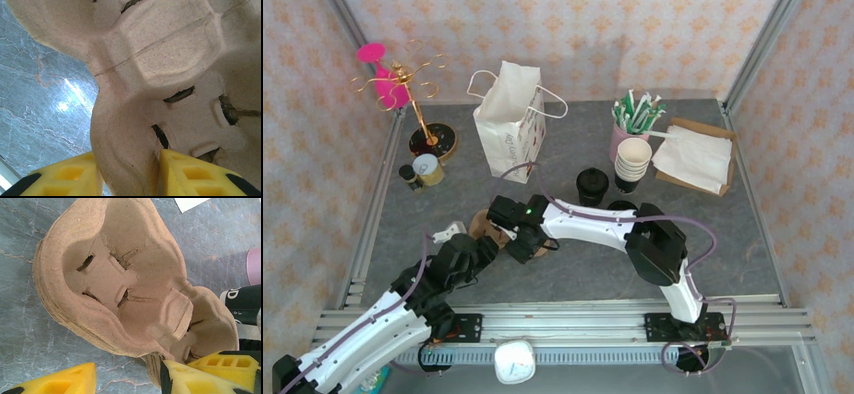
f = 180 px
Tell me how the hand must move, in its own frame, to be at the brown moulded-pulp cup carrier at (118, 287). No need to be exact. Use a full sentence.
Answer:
From the current fingertip position, the brown moulded-pulp cup carrier at (118, 287) is reached by moving 9 mm to the left, 18 mm up and 80 mm forward.
